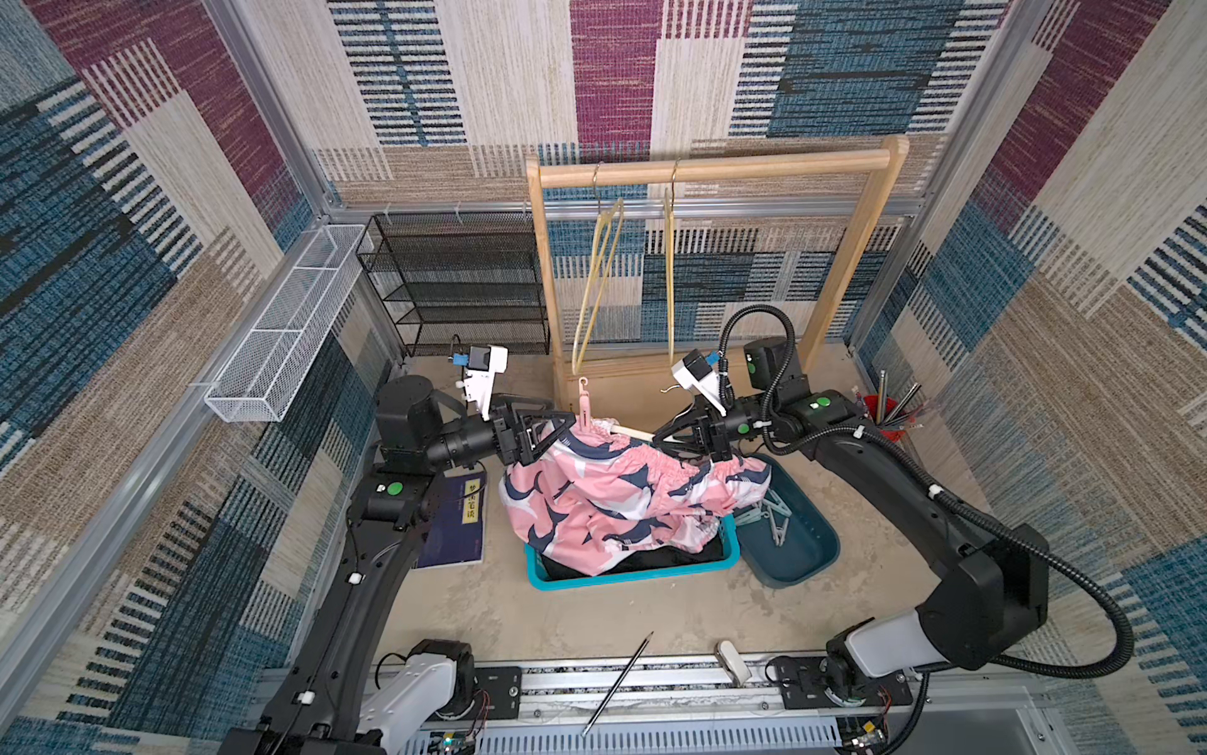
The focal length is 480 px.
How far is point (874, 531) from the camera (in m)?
0.921
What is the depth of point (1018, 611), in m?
0.451
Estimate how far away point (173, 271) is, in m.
0.624
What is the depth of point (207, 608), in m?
0.676
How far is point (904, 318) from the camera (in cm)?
107.3
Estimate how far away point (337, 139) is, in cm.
85.4
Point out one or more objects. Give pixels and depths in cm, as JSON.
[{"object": "white clothespin", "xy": [779, 533], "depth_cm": 89.8}, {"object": "black wire shelf rack", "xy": [452, 284], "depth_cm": 111.6}, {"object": "small white block", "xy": [729, 660], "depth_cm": 75.3}, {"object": "thin metal rod", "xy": [640, 650], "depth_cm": 78.9}]
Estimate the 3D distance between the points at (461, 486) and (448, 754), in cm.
43.6
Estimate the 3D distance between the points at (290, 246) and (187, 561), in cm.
54.0
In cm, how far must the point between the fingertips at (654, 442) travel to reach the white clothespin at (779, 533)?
37.8
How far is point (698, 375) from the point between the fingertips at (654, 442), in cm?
12.3
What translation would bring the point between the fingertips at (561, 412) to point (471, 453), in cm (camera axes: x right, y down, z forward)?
-10.3, 4.7, -6.6
